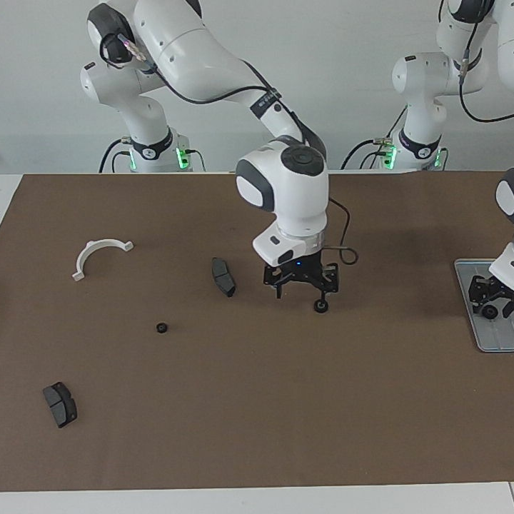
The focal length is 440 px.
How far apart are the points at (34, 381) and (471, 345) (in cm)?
90.8
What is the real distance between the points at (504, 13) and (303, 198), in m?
0.503
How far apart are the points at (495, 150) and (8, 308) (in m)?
2.016
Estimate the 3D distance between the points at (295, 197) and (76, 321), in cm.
60.0
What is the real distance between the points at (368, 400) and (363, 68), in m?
1.303
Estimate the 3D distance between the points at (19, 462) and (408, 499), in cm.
70.0
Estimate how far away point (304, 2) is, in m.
1.476
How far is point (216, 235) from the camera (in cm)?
110.8
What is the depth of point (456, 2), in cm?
83.3
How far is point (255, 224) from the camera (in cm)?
113.6
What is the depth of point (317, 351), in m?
0.929
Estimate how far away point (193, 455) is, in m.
0.806
